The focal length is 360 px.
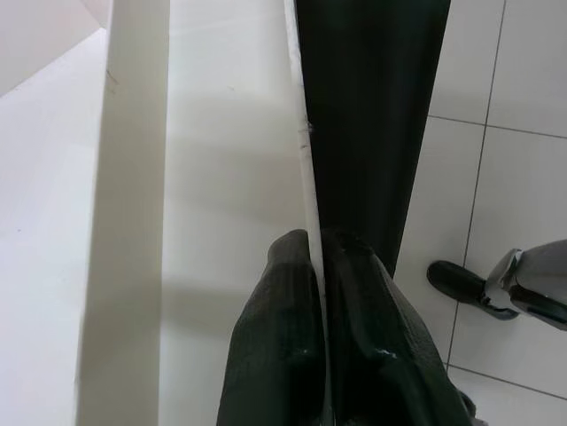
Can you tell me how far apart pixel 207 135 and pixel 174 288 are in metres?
0.070

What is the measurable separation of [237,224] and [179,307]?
0.040 metres

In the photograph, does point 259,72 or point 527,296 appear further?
point 527,296

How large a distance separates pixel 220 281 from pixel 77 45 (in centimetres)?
18.2

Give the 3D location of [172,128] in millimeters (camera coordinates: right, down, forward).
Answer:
(-55, -40, 172)

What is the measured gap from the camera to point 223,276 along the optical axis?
0.470 ft

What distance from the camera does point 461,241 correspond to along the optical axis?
775 mm

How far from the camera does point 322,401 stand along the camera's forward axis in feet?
0.221

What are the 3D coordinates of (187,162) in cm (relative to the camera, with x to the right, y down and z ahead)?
(-4.5, -2.2, 16.3)

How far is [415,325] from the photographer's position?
0.064 metres

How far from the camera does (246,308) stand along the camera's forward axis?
6.9cm

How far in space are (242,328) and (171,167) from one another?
11.6 cm

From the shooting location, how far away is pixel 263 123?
0.161m

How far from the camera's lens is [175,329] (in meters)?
0.140

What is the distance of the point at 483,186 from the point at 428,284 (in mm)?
259

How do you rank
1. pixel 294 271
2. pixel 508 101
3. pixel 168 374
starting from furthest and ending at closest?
1. pixel 508 101
2. pixel 168 374
3. pixel 294 271

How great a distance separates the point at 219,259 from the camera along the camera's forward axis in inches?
5.74

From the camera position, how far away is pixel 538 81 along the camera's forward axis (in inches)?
33.02

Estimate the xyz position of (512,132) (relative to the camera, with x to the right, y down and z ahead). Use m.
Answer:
(0.521, -0.185, 0.833)

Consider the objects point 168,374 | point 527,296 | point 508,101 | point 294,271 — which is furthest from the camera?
point 508,101

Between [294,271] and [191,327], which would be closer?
[294,271]

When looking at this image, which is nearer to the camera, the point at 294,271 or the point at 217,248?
the point at 294,271

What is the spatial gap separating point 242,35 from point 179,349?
0.146m
